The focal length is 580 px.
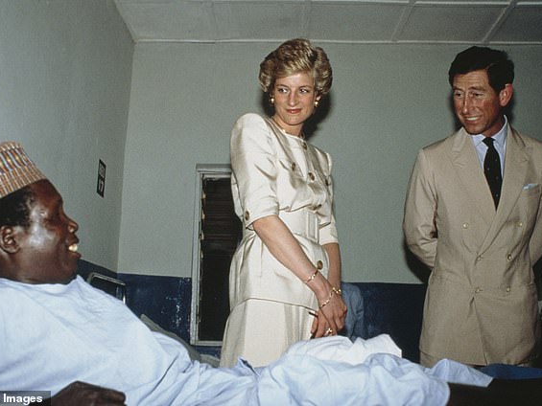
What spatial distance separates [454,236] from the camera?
310 centimetres

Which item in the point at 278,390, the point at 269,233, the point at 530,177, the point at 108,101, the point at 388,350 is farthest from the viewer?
the point at 108,101

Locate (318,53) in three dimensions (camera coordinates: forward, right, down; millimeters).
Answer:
(2764, 229, -718)

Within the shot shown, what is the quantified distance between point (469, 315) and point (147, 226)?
3096 mm

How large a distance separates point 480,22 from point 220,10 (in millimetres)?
2294

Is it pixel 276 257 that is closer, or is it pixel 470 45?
pixel 276 257

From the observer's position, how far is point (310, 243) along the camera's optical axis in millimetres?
2559

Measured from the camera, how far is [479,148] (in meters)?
3.25

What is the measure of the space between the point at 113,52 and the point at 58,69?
1314 millimetres

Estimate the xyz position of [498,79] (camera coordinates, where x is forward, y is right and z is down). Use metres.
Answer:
(3.18, 1.24, -0.67)

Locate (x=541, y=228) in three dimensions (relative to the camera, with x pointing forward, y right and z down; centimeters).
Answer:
(319, 148, 14)

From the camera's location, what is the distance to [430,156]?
10.7 feet

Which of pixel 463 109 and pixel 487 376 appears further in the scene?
pixel 463 109

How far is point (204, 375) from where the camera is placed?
1704mm

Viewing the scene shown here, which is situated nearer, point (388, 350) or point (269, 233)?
point (388, 350)

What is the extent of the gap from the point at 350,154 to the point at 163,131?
1.75 m

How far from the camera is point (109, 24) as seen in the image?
4.69 meters

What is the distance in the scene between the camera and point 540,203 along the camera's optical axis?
3.18 meters

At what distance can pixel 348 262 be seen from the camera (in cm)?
516

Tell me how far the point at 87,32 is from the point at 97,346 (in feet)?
10.2

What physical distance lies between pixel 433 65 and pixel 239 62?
6.02 ft

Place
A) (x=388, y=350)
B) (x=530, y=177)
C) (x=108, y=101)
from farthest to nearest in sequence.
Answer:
(x=108, y=101)
(x=530, y=177)
(x=388, y=350)

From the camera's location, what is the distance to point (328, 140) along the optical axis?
5.38 m
